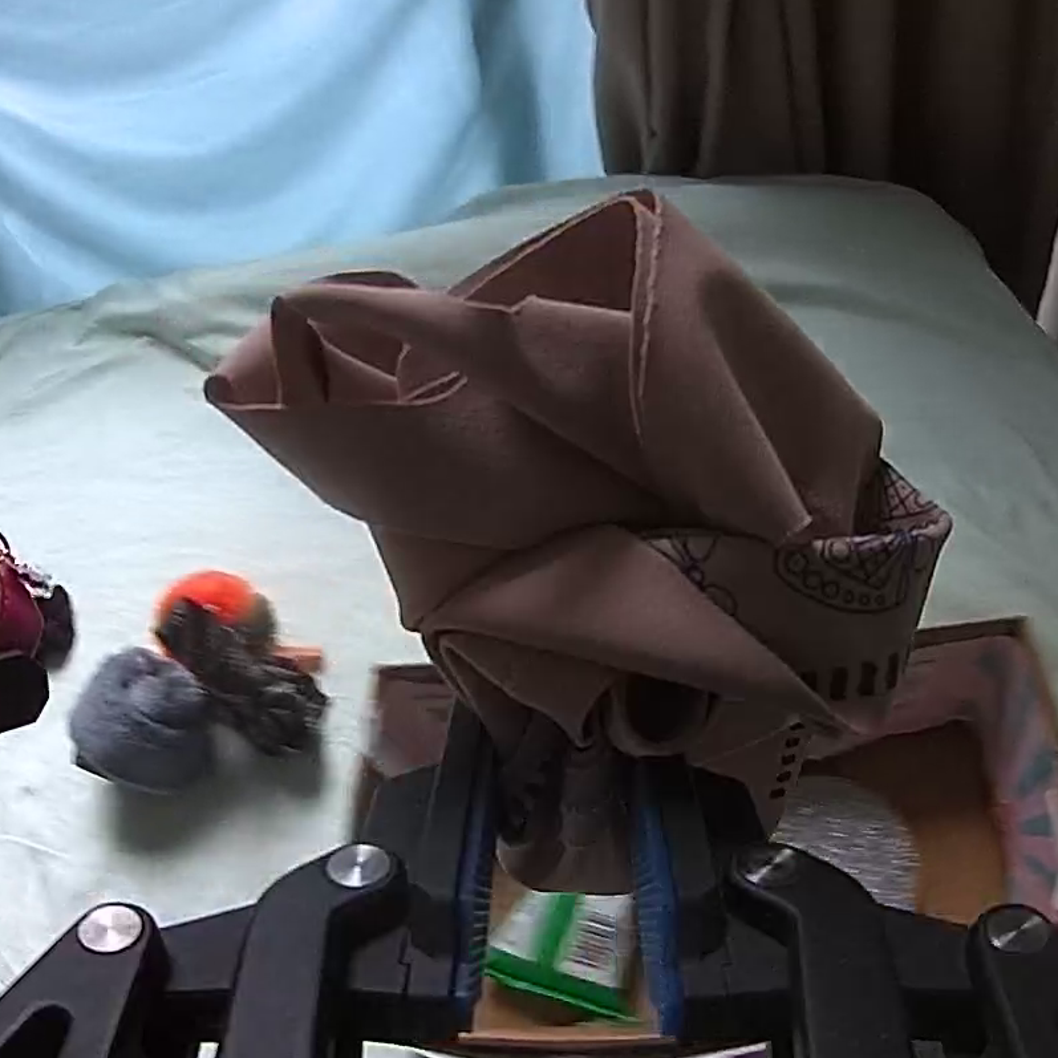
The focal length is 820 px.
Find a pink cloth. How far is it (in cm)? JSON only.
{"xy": [608, 474], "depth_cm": 9.0}
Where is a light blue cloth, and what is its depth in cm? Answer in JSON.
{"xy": [276, 0], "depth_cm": 83.3}
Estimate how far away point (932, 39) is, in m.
0.703
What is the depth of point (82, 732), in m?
0.416
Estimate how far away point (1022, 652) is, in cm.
32.8
